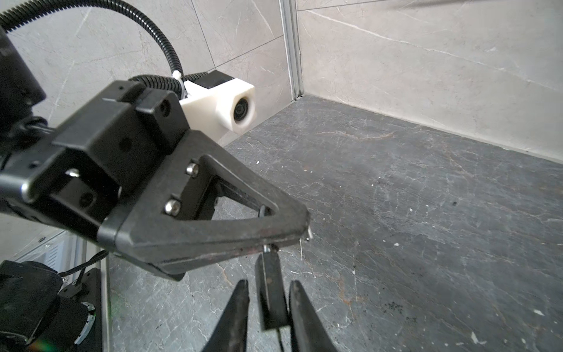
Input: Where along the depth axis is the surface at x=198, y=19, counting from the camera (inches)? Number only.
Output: 19.8
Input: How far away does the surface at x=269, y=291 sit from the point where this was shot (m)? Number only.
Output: 0.084
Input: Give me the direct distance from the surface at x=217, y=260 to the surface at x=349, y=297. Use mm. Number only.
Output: 236
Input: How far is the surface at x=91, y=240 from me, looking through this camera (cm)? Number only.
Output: 8.7
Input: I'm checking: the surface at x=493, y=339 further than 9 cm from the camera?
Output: Yes
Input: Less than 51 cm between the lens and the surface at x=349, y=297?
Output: Yes
